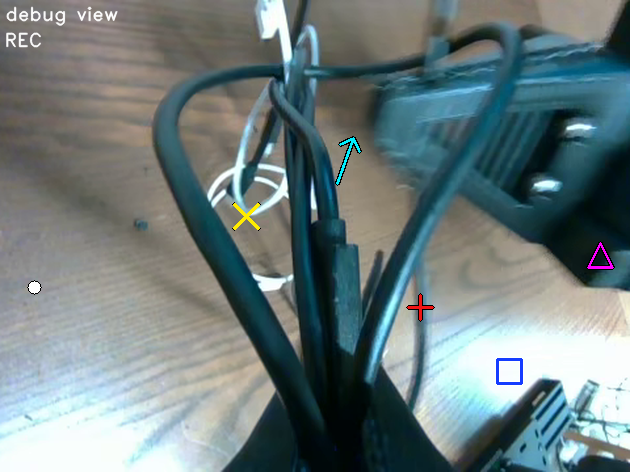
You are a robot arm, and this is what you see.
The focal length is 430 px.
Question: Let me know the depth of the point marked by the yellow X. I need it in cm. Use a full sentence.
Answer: The camera is separated from the point marked by the yellow X by 34.4 centimeters.

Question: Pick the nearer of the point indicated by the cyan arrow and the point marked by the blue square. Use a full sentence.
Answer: In this photo, of the point indicated by the cyan arrow and the point marked by the blue square, the one closer to the camera is the point indicated by the cyan arrow.

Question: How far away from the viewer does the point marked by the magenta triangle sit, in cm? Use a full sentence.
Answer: Along the camera's viewing axis, the point marked by the magenta triangle is 13.0 centimeters out.

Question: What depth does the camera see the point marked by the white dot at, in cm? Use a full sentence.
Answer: The distance between the lens and the point marked by the white dot is 25.4 centimeters.

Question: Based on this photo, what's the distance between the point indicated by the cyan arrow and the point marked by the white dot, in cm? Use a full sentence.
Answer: Taking depth into account, the point indicated by the cyan arrow and the point marked by the white dot are 29.9 centimeters apart.

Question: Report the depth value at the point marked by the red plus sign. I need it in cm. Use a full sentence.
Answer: The point marked by the red plus sign has a depth from the camera of 44.9 centimeters.

